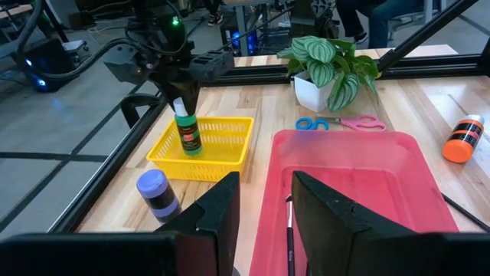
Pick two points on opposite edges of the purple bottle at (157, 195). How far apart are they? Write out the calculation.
Actual size ≈ 3.1 cm
Edge pixels: (147, 202), (171, 187)
Size in the image = sqrt((171 - 147)^2 + (202 - 187)^2) = 28 px
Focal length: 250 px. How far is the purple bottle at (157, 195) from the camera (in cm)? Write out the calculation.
Distance = focal length * actual size / size in the image = 250 * 3.1 / 28 = 27.7 cm
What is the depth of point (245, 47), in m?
1.990
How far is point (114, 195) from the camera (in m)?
0.409
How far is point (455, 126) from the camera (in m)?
0.388
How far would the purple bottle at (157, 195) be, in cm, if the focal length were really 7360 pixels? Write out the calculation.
Distance = focal length * actual size / size in the image = 7360 * 3.1 / 28 = 814.9 cm
